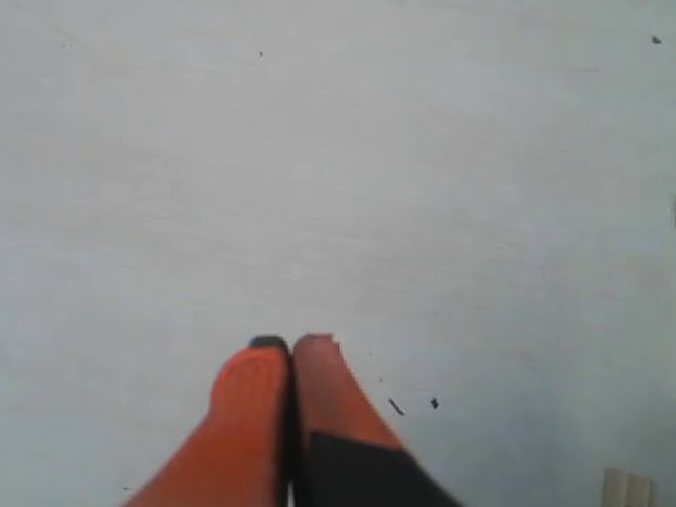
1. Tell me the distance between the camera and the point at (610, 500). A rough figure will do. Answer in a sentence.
The range from the camera to the point at (610, 500) is 34 cm.
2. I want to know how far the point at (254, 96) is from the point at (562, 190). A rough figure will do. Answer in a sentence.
The straight-line distance between the point at (254, 96) and the point at (562, 190) is 16 cm.
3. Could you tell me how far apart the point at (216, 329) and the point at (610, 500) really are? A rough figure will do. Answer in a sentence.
The point at (216, 329) and the point at (610, 500) are 19 cm apart.
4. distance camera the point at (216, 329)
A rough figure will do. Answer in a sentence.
From the viewpoint of this photo, the point at (216, 329) is 31 cm away.
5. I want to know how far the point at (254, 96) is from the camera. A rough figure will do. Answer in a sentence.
The z-distance from the camera to the point at (254, 96) is 34 cm.
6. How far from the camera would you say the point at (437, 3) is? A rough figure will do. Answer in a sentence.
As far as I can tell, the point at (437, 3) is 38 cm from the camera.
